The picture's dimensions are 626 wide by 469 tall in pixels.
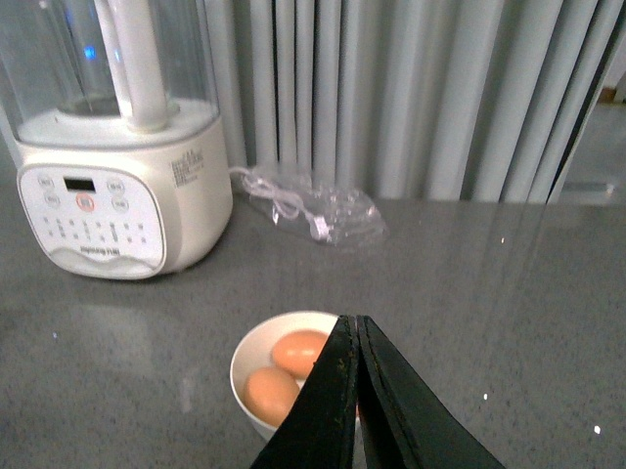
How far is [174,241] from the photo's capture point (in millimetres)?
416

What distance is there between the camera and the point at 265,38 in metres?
0.54

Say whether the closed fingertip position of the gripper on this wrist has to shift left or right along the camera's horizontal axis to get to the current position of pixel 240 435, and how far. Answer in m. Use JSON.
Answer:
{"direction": "left", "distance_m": 0.065}

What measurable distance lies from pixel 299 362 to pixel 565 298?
33.4cm

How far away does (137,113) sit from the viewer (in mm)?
367

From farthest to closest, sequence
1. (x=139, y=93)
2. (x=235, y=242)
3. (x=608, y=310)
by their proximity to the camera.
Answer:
(x=235, y=242)
(x=608, y=310)
(x=139, y=93)

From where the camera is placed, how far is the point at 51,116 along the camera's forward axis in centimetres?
41.5

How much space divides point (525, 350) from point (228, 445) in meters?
0.29

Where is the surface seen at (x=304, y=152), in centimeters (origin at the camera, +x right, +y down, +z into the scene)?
(-1.5, -14.3, 64.4)

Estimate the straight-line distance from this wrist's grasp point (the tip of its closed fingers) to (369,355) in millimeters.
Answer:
19

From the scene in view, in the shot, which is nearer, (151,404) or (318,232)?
(151,404)

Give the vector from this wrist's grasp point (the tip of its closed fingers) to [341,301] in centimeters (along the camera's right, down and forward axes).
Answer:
(2.4, 4.7, 33.8)

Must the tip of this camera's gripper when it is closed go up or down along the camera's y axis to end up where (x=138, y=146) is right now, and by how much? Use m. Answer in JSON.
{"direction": "up", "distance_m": 0.110}

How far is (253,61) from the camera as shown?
22.19 inches

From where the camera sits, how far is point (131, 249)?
408 mm

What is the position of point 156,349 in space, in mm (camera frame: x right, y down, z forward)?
(-151, 106, 372)

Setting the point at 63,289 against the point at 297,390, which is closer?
the point at 297,390

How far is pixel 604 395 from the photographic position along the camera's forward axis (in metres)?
0.34

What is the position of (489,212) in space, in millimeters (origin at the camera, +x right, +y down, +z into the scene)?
(287, -44, 633)

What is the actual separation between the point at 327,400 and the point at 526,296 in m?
0.46

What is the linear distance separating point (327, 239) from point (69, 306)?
0.31 m

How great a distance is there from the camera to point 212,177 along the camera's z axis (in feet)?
1.48

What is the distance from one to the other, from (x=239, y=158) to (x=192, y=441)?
1.529 feet

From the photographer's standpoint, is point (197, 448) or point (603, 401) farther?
point (603, 401)

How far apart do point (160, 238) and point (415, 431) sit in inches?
15.06

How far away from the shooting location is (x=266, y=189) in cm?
62.8

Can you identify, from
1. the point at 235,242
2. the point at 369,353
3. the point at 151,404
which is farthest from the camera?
the point at 235,242
